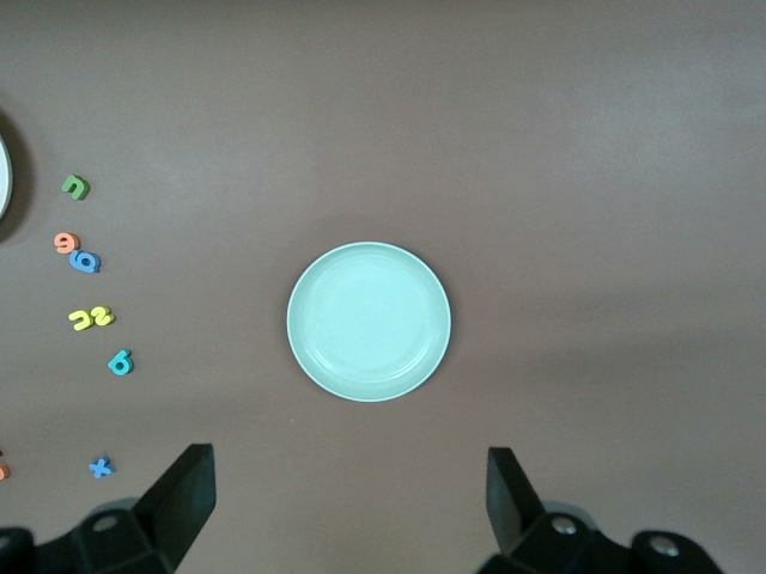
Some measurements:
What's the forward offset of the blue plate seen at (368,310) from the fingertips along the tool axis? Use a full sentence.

The approach-axis offset between the TCP and the blue plate seen at (368,310) is 41.7cm.

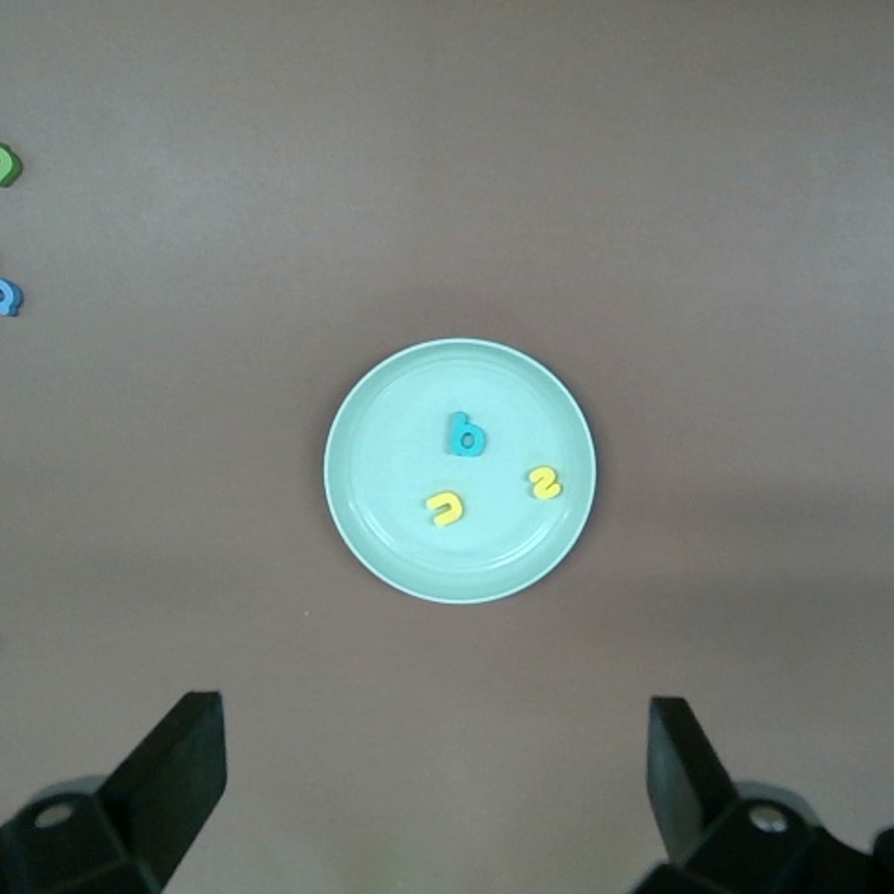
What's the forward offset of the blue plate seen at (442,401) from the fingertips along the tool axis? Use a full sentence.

The approach-axis offset between the TCP and the blue plate is 38.1cm.

